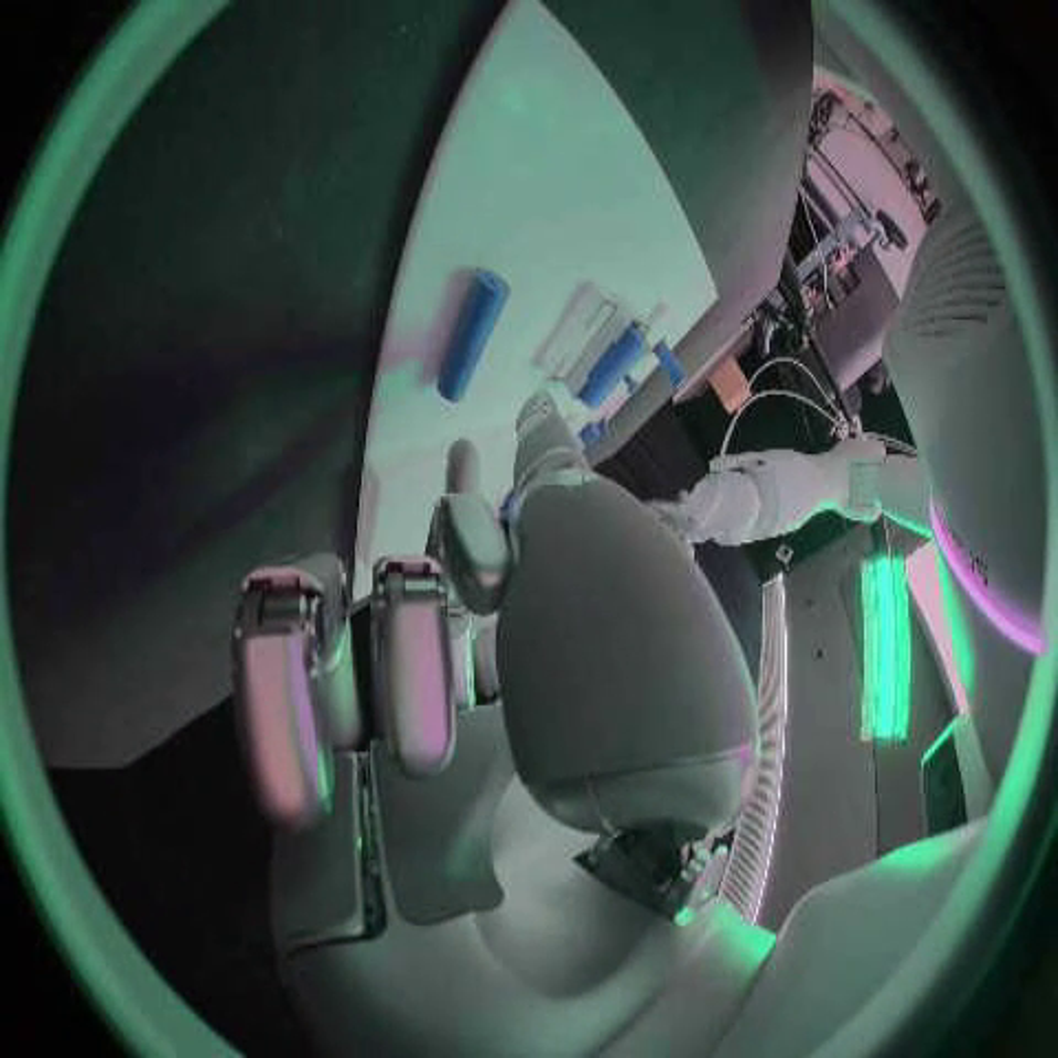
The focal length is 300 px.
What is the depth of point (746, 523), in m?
0.37
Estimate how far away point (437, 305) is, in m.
0.10
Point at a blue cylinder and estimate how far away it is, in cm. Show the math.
Pixel: (486, 296)
Opposite edges: (449, 400), (495, 273)
Size in the image = sqrt((495 - 449)^2 + (400 - 273)^2) = 135 px
True size: about 5.1 cm
Distance from the camera = focal length * true size / size in the image = 300 * 5.1 / 135 = 11.3 cm
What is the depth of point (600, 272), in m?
0.15
